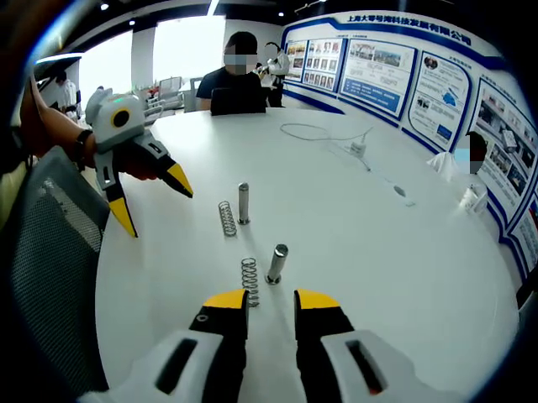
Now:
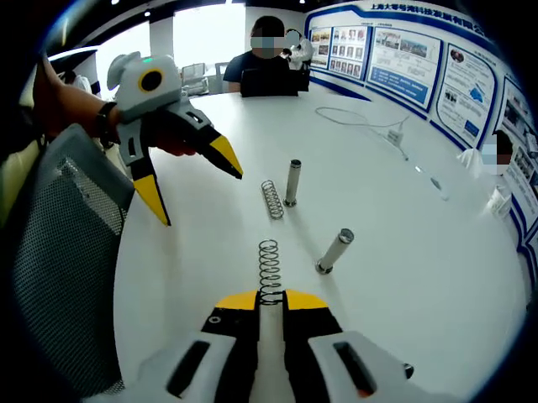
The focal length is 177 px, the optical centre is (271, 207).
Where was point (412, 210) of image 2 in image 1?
[369, 219]
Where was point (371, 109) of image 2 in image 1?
[335, 123]
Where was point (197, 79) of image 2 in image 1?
[174, 93]
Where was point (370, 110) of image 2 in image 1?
[334, 124]
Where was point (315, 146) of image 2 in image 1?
[274, 164]
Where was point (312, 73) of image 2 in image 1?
[285, 86]
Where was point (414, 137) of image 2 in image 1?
[379, 147]
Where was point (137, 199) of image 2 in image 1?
[112, 218]
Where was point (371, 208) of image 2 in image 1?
[323, 221]
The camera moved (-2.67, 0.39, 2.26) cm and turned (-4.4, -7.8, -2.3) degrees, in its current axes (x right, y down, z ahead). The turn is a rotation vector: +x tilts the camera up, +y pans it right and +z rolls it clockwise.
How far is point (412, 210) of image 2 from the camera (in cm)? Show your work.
Match in image 1: (369, 219)
Lens distortion: too large to triangulate
Estimated depth ≈ 21.5 cm
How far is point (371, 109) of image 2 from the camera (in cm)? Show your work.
Match in image 1: (335, 123)
Lens distortion: too large to triangulate
Estimated depth ≈ 62.7 cm
